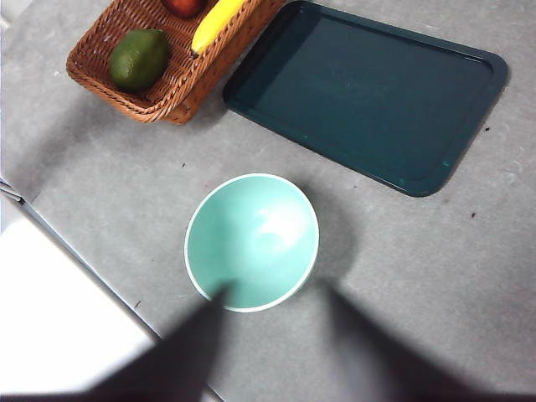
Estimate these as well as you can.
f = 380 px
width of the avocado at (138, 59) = 0.069 m
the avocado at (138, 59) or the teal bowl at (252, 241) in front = the teal bowl
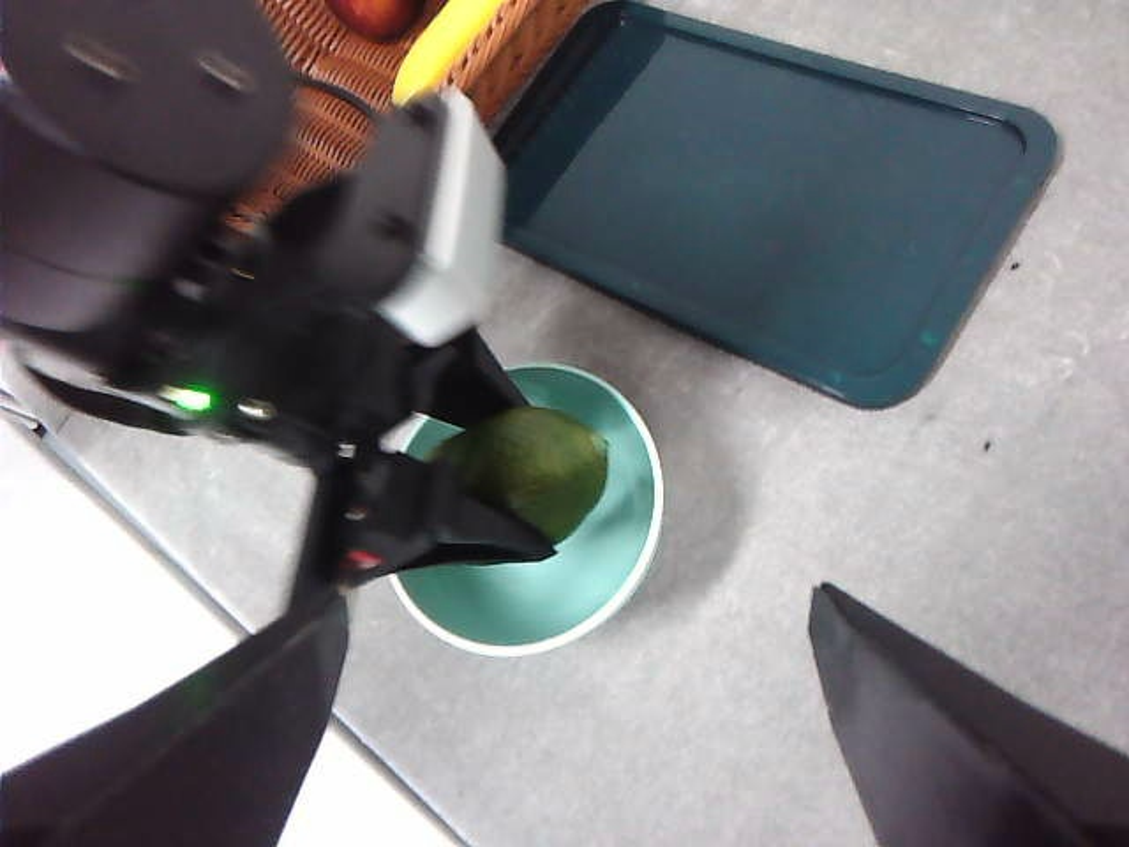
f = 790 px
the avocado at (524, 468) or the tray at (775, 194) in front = the avocado
